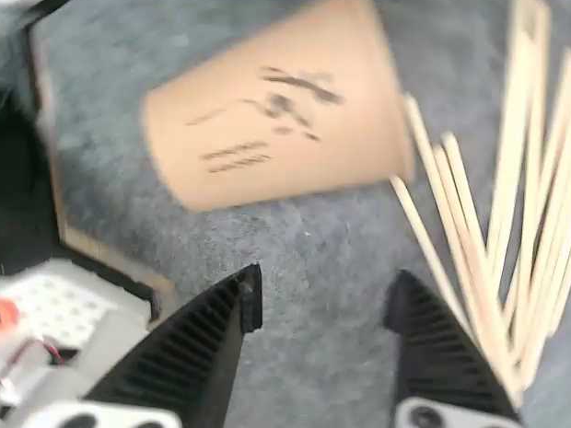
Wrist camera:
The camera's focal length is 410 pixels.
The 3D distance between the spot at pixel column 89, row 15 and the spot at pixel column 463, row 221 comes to two hundred four millimetres.
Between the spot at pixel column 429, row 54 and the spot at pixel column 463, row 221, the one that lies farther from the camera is the spot at pixel column 463, row 221.
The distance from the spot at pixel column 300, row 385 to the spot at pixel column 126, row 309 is one hundred sixteen millimetres.
